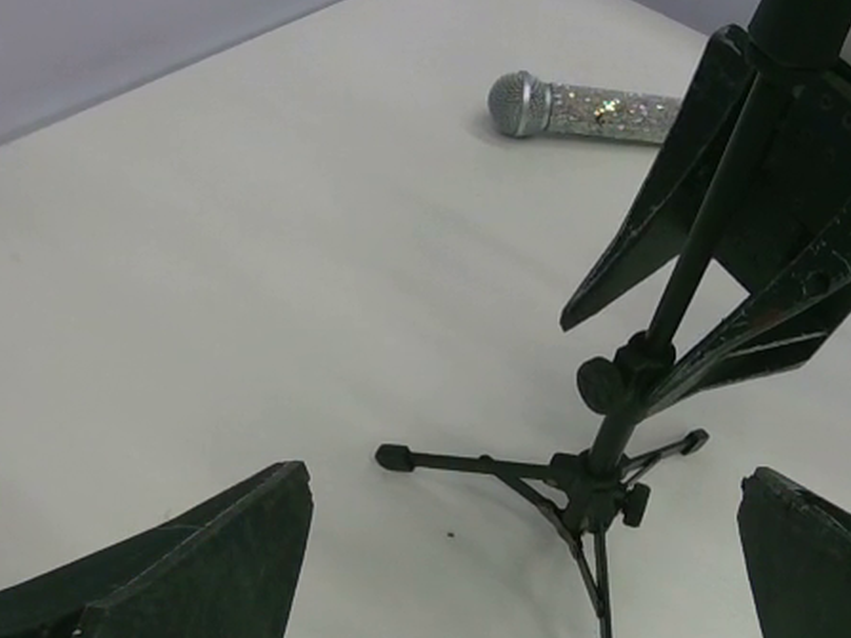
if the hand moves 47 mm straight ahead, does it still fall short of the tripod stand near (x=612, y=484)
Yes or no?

yes

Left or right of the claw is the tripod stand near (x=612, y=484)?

right

